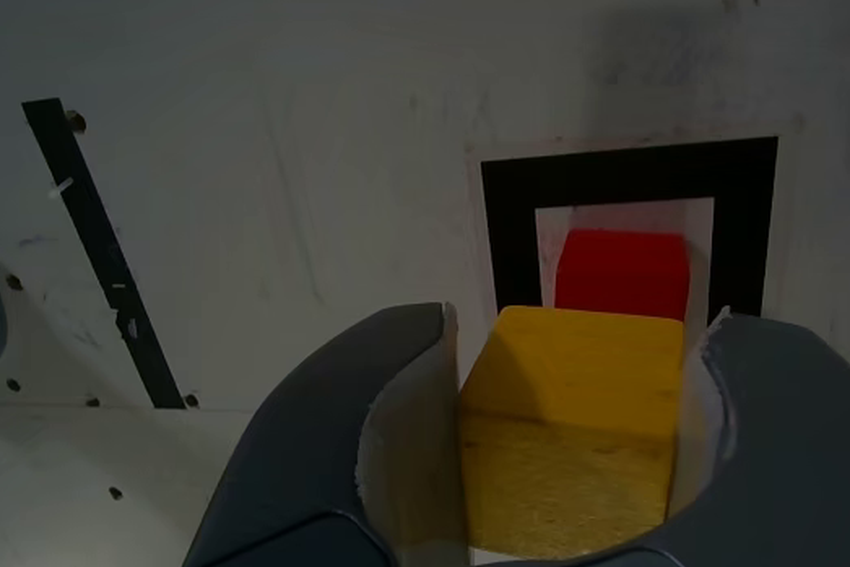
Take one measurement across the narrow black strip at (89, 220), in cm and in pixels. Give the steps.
Real size ≈ 14.8 cm
Edges: (39, 101), (167, 407)
Apparent size = √((167 - 39)² + (407 - 101)²) = 332 px
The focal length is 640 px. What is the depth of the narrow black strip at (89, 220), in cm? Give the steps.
Depth = focal length · real size / apparent size = 640 · 14.8 / 332 = 28.5 cm
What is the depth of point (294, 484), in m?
0.08
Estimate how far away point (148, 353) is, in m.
0.31
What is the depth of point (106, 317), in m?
0.31
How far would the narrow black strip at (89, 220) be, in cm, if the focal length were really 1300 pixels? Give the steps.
Depth = focal length · real size / apparent size = 1300 · 14.8 / 332 = 58.0 cm
